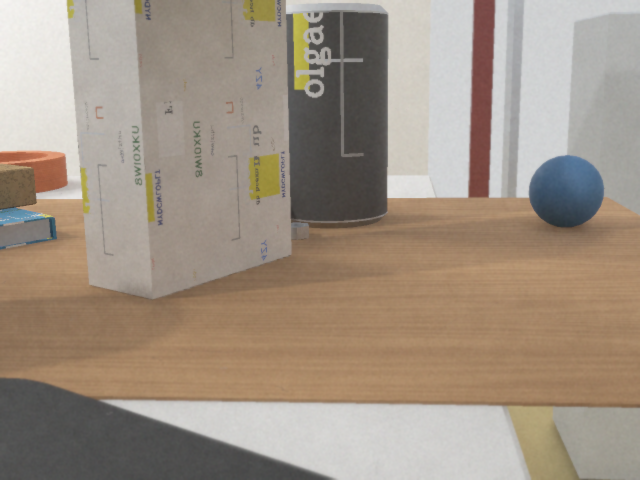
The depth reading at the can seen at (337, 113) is 42.4 cm.
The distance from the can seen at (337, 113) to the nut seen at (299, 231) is 6.8 cm.
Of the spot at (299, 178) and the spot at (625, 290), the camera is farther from the spot at (299, 178).
